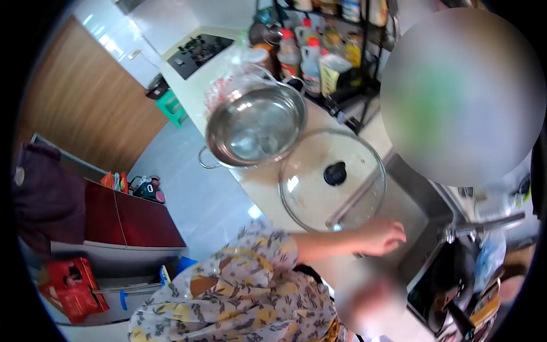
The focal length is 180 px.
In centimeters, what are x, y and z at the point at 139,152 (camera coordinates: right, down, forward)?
(-201.2, -33.6, 193.8)

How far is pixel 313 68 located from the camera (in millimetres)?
441

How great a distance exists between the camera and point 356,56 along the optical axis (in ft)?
1.10

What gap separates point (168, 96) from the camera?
1.61 meters

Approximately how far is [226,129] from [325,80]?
34.6 centimetres

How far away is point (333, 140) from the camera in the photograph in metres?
0.50

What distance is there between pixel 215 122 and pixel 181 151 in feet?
5.54

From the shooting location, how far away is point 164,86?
1492 mm

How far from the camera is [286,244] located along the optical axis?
0.28m

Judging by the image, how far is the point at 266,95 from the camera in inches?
21.63

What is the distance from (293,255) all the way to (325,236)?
0.08 meters

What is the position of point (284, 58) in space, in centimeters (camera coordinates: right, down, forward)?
(1.9, -37.6, 46.9)

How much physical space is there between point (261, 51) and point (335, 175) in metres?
0.49

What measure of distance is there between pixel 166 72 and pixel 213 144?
42.94 inches

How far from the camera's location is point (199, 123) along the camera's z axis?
0.66 metres

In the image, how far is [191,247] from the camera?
138.0 centimetres

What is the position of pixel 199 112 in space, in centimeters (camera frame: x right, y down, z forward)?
(-33.9, -27.1, 66.1)
